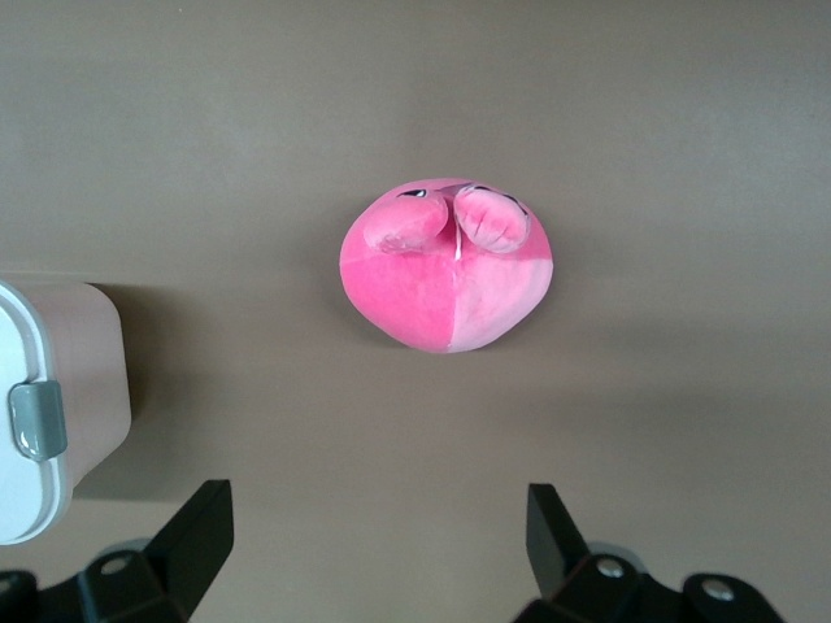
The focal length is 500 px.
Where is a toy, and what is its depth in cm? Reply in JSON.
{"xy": [449, 264], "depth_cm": 37.7}
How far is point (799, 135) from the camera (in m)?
0.475
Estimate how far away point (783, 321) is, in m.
0.508
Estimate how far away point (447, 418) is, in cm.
54.9
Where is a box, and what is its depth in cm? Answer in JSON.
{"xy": [53, 417], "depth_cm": 41.4}
